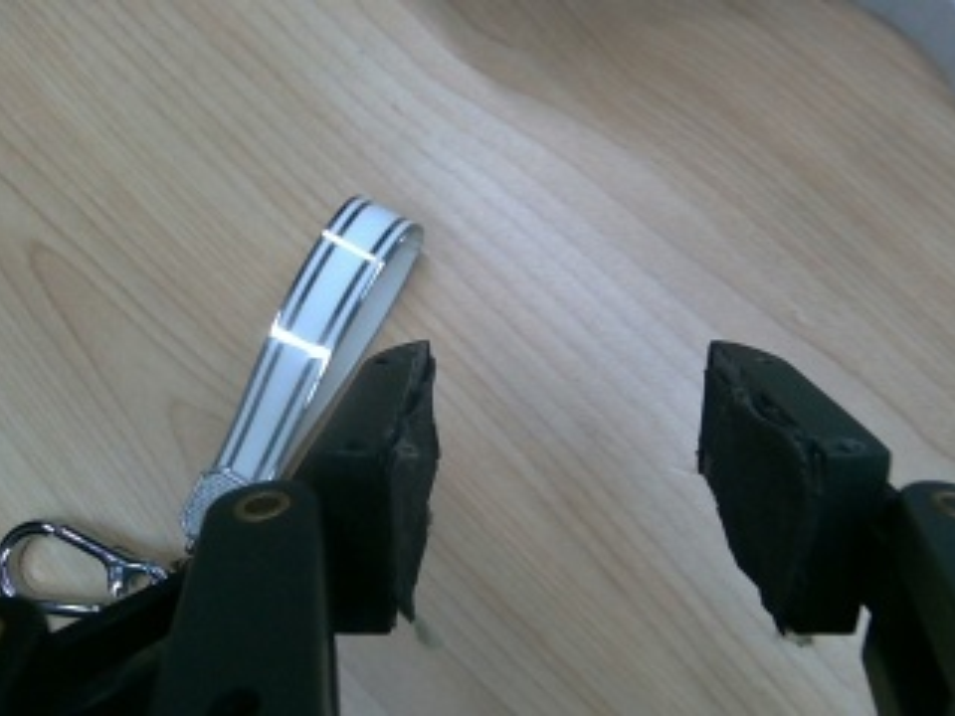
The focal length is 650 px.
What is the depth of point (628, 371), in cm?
16.1
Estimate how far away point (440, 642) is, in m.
0.152
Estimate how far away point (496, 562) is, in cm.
15.5
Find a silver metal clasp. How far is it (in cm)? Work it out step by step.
Pixel: (120, 562)
Opposite edges: (62, 612), (92, 537)
Size in the image = √((92 - 62)² + (612 - 537)²) = 81 px
Real size ≈ 1.8 cm
Depth = focal length · real size / size in the image = 650 · 1.8 / 81 = 14.4 cm
